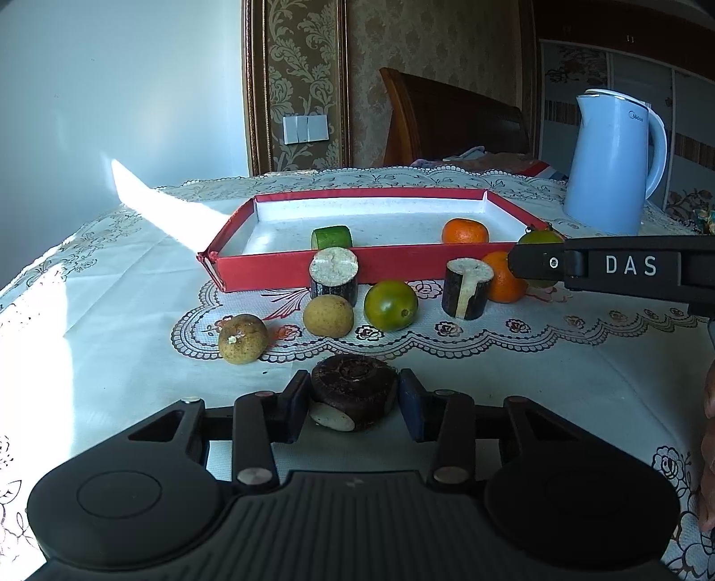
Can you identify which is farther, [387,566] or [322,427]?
[322,427]

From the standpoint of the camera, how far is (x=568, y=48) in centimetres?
219.1

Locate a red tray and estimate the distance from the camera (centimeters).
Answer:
(286,268), 24.2 centimeters

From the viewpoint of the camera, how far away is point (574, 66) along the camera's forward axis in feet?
7.382

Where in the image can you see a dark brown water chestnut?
(353, 387)

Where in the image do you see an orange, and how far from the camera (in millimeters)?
(465,231), 285 millimeters

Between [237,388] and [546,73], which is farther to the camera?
[546,73]

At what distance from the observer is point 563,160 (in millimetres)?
2846

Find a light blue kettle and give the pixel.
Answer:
(615, 163)

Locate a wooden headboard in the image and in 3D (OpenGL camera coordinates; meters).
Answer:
(452, 121), at (0.485, 0.867, -1.435)

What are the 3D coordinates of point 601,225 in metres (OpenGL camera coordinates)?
(0.384, 0.112, -0.405)

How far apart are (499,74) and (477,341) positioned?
2.560 m

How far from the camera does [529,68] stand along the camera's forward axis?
215.3cm

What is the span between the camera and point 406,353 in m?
0.193

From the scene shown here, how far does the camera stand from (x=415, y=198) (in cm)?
41.3

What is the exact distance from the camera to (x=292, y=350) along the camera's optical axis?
7.77 inches

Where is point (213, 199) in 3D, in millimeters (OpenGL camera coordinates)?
(-247, 173, -537)

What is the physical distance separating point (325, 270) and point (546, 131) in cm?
380.8

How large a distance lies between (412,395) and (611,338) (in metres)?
0.188

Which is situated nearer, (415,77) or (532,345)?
(532,345)

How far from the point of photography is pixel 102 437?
0.125 meters

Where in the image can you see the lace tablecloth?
(112,358)

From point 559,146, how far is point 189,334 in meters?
3.858
